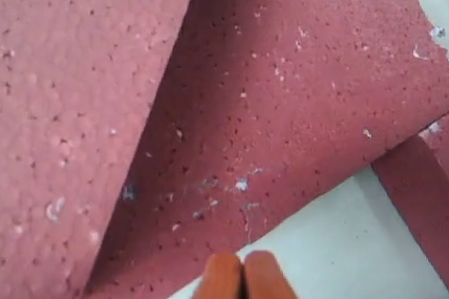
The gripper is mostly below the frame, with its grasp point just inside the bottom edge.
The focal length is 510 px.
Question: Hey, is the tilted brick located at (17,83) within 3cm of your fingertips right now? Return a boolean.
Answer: false

